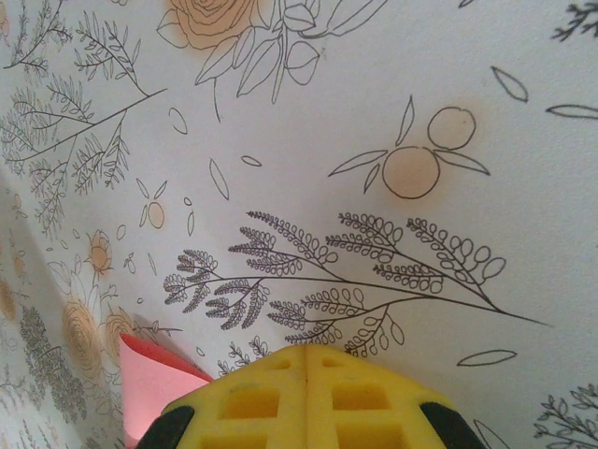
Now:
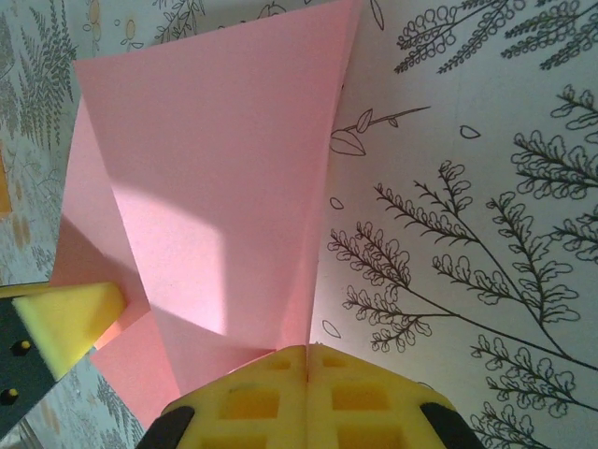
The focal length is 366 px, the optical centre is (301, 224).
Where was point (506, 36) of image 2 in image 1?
[206, 304]
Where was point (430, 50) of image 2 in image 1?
[177, 297]
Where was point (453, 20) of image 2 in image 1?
[184, 285]
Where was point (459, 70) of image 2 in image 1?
[191, 314]
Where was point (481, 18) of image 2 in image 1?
[195, 290]
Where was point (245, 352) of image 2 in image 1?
out of view
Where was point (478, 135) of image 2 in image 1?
[204, 355]
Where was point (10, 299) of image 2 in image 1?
out of view
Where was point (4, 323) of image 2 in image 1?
out of view
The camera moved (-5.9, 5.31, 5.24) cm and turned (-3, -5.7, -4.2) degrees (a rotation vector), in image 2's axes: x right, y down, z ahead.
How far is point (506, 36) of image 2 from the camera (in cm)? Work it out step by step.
Same point in image 1: (206, 304)
Lens distortion: small
Without the rotation = (206, 304) rotated by (3, 5.7, 4.2) degrees = (240, 277)
Shift in x = 240 - 506 = -266 px
Pixels from centre = 240 - 301 = -61 px
Depth = (focal length · move right - pixels from centre · move ahead) / shift = (366 · (-5.9) - (-61) · 5.24) / (-266) = (-2159.4 - (-319.64)) / (-266) = -1839.76 / (-266) = 6.9 cm
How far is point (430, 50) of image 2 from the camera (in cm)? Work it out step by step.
Same point in image 1: (177, 297)
Lens distortion: small
Without the rotation = (177, 297) rotated by (3, 5.7, 4.2) degrees = (213, 268)
Shift in y = 268 - 50 = 218 px
Pixels from centre = 268 - 224 = 44 px
Depth = (focal length · move down - pixels from centre · move ahead) / shift = (366 · 5.31 - 44 · 5.24) / 218 = (1943.46 - 230.56) / 218 = 1712.9 / 218 = 7.9 cm
